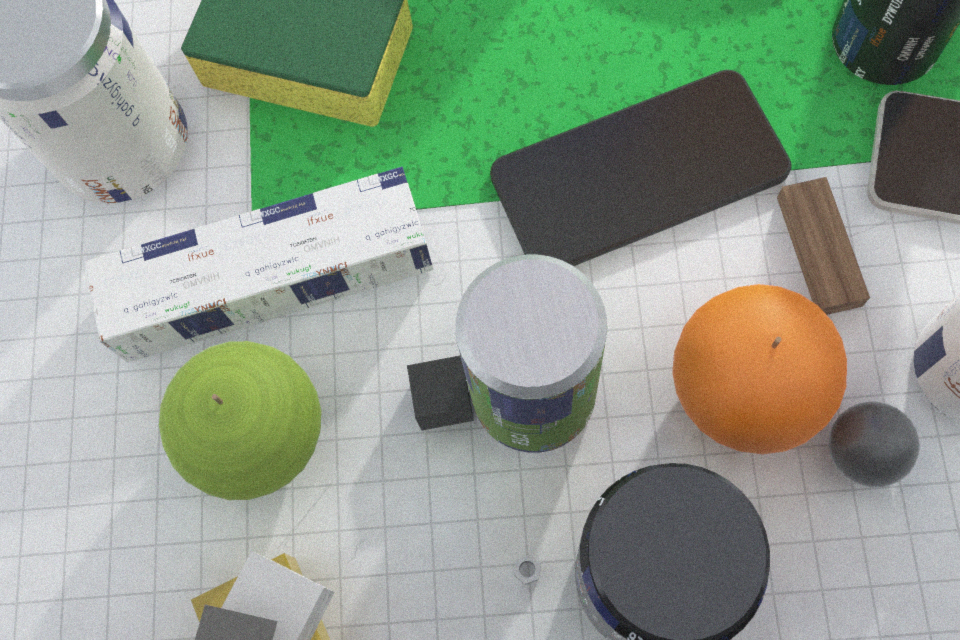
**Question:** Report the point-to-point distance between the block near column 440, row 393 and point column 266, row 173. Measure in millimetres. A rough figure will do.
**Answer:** 179

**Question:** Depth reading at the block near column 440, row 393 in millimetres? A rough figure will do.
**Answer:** 551

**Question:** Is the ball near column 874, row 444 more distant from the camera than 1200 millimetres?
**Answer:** no

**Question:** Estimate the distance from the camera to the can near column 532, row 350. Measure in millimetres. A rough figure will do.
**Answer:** 458

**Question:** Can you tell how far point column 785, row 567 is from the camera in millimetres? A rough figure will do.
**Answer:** 541

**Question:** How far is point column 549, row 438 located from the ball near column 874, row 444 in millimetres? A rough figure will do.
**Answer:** 156

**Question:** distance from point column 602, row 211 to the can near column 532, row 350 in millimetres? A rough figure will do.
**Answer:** 165

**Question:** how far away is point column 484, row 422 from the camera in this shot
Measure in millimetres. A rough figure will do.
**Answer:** 548

